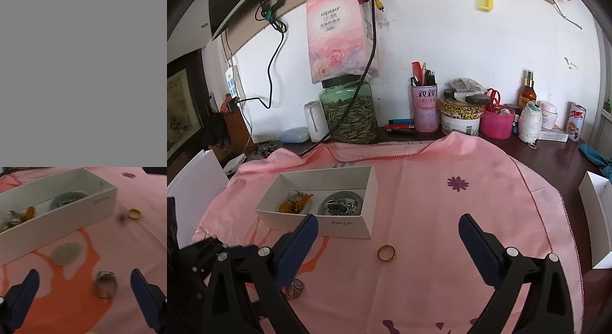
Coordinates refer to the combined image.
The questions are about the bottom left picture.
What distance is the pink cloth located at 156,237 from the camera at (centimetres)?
Roughly 18.9 centimetres
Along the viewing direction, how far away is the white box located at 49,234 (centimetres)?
Roughly 17.7 centimetres
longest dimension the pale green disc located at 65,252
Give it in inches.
Roughly 1.5 inches
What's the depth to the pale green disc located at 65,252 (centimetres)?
Roughly 17.6 centimetres
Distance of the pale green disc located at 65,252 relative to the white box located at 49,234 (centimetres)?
Roughly 3.0 centimetres
